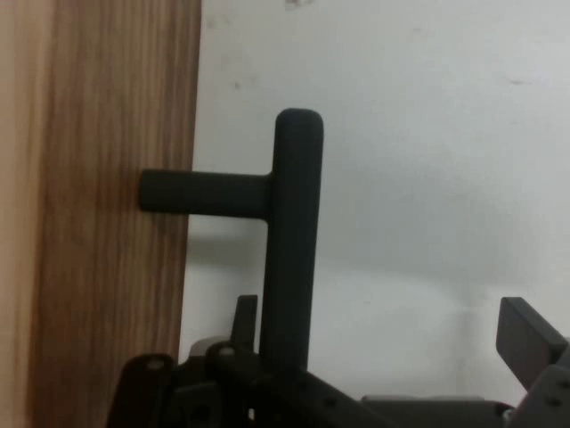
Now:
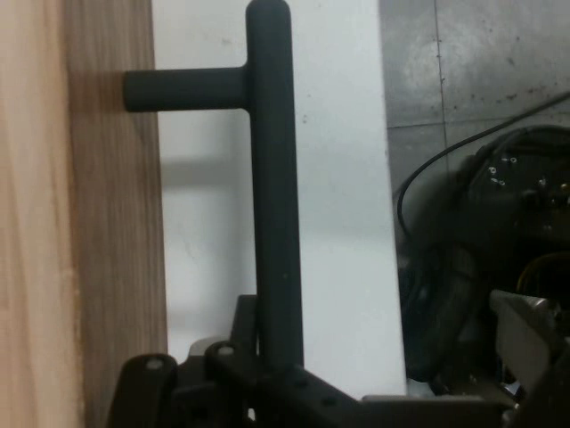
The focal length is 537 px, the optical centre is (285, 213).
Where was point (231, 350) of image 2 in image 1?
on the gripper
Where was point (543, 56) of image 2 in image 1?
out of view
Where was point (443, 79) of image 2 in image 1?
out of view
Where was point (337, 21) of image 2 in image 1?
out of view
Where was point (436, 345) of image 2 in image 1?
out of view
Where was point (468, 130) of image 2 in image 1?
out of view
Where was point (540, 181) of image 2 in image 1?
out of view
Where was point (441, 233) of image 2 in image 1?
out of view
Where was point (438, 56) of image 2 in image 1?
out of view
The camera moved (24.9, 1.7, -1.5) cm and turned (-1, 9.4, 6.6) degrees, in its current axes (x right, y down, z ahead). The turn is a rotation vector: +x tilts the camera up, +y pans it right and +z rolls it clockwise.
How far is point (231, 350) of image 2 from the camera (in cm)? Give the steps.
Match in image 1: it moves with the camera, so can't triangulate
Estimated depth ≈ 13.0 cm
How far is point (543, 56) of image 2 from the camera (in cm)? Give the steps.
Match in image 1: out of view, so can't triangulate
Estimated depth ≈ 86.3 cm
